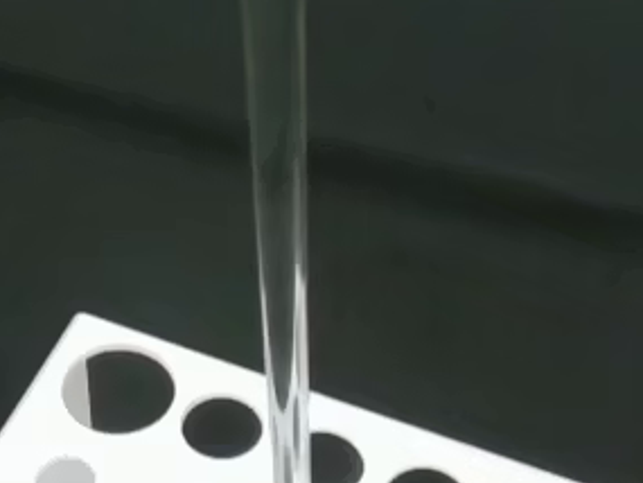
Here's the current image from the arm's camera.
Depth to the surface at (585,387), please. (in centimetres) Somewhere near 50.5cm.
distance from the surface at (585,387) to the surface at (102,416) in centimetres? Looks like 17.3cm.
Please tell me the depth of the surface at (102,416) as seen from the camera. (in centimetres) Estimated at 47.8cm.
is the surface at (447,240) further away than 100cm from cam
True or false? false
